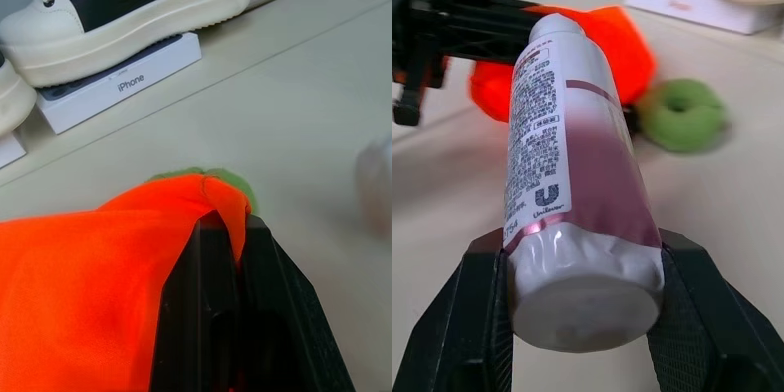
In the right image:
Taking depth into account, the white tube at (x=575, y=194) and the green tag at (x=682, y=114) are 0.193 metres apart.
In this photo, of the green tag at (x=682, y=114) and the white tube at (x=575, y=194), the one closer to the camera is the white tube.
For the green tag at (x=682, y=114), the width is 0.050 metres.
